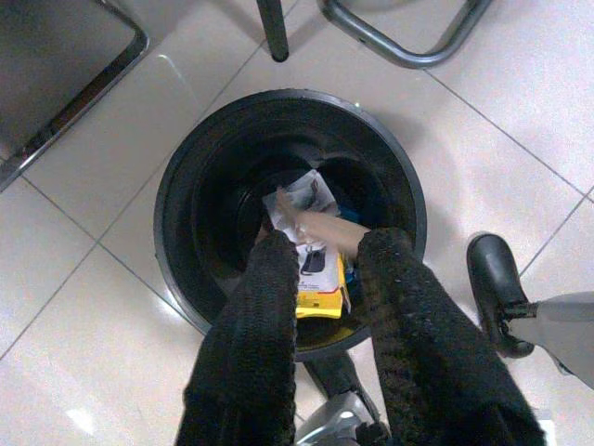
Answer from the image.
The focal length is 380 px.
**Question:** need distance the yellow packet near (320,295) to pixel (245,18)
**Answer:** About 481 millimetres.

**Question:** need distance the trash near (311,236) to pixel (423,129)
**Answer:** About 280 millimetres.

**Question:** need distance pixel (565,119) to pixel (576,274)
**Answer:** About 251 millimetres.

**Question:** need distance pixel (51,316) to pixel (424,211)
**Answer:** About 612 millimetres.

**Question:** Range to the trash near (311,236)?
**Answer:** About 503 millimetres.

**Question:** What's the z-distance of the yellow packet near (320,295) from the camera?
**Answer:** About 476 millimetres.

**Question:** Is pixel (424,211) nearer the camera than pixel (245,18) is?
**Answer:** Yes.

